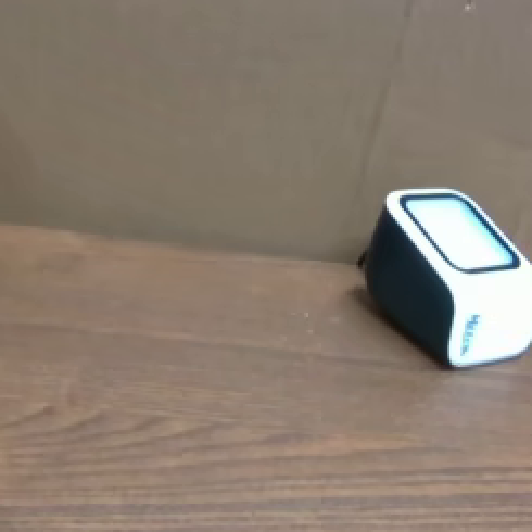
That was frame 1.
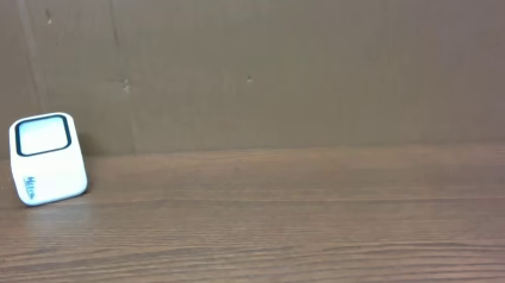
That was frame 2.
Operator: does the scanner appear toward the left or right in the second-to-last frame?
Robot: right
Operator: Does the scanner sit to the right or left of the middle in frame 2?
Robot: left
